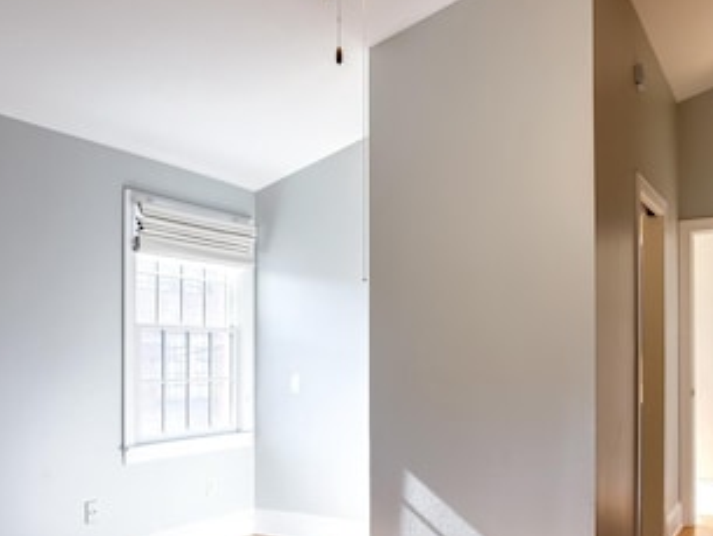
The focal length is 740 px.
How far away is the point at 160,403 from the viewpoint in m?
4.53

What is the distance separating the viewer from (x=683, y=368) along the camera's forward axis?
4878 mm

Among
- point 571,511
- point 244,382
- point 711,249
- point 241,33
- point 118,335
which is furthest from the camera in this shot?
point 711,249

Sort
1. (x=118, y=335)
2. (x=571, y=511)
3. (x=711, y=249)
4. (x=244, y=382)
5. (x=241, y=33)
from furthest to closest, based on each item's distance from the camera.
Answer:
(x=711, y=249) → (x=244, y=382) → (x=118, y=335) → (x=241, y=33) → (x=571, y=511)

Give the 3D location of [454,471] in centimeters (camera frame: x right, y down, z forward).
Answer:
(45, 93, 329)

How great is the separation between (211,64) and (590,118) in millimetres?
1786

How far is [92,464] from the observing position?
13.1 feet

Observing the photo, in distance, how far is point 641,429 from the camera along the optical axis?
418cm

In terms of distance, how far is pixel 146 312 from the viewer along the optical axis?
14.8 ft

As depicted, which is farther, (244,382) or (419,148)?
(244,382)

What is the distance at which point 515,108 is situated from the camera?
3323 millimetres

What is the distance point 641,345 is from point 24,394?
128 inches

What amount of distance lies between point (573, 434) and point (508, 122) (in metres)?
1.37

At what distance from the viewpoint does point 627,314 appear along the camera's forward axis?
11.9ft

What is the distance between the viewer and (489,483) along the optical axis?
3183 millimetres

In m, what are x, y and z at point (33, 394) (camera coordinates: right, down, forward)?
(-1.63, 0.65, 3.76)

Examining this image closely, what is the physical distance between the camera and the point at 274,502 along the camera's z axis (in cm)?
495

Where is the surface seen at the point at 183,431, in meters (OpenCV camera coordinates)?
(-1.10, 1.05, 4.65)

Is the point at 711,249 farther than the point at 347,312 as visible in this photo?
Yes

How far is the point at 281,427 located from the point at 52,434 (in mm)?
1587

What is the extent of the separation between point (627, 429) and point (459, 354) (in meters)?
0.98

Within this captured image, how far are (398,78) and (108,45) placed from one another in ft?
4.34

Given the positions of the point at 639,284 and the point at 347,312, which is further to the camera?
the point at 347,312
